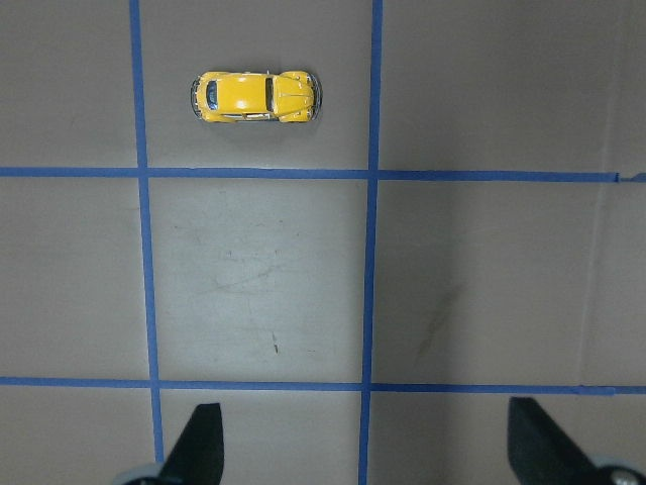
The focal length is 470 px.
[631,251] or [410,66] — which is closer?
[410,66]

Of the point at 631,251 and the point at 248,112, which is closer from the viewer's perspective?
the point at 248,112

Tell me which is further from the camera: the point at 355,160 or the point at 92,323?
the point at 92,323

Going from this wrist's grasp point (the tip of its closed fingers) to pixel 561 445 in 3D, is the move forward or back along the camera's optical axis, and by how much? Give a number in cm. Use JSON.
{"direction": "back", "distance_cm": 4.4}

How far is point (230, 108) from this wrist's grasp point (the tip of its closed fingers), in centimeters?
35.2

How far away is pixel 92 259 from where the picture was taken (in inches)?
19.99

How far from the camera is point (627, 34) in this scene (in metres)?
0.46

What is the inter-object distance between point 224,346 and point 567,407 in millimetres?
398

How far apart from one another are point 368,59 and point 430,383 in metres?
0.36

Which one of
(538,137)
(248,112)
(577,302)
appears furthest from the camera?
(577,302)

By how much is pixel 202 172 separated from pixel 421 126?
23.1cm

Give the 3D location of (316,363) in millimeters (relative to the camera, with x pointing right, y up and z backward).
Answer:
(-10, -134, -528)

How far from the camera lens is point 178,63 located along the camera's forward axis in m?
0.47

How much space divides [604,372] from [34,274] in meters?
0.64

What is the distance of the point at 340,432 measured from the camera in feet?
1.78

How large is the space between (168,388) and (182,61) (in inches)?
14.05

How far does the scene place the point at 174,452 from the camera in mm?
118

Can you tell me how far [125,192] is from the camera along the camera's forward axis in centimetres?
49.4

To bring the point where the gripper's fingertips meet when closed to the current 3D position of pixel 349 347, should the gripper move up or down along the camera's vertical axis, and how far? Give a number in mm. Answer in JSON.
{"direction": "down", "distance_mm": 57}

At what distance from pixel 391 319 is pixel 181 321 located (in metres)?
0.23

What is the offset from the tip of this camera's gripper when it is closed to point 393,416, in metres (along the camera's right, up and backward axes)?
(0.065, -0.141, -0.379)

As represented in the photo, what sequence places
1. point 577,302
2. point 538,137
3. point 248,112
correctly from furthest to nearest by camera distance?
point 577,302, point 538,137, point 248,112

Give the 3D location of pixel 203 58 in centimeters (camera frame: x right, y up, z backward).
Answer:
(-12.3, 18.7, -47.0)

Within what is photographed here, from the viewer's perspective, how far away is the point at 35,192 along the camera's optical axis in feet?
1.62

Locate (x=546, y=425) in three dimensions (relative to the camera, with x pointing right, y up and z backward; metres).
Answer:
(0.059, -0.049, -0.125)

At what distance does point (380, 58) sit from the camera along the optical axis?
46.7 centimetres

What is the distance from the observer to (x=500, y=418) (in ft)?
1.77
